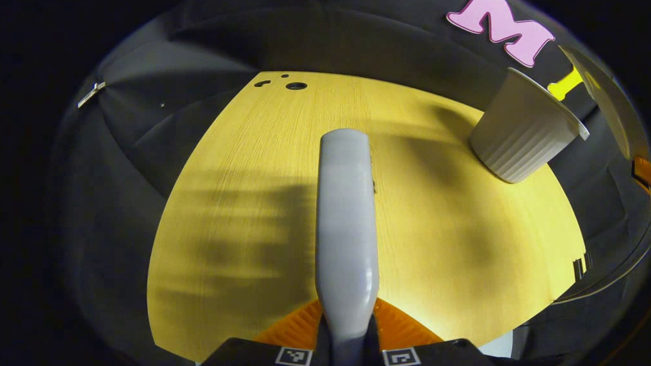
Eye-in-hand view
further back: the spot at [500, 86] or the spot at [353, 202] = spot at [500, 86]
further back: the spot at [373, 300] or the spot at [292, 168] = spot at [292, 168]
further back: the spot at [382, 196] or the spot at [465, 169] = spot at [465, 169]
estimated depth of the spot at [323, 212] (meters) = 0.115
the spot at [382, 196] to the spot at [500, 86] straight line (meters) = 0.694
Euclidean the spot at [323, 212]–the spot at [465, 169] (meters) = 0.350
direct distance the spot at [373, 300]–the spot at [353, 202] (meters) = 0.064
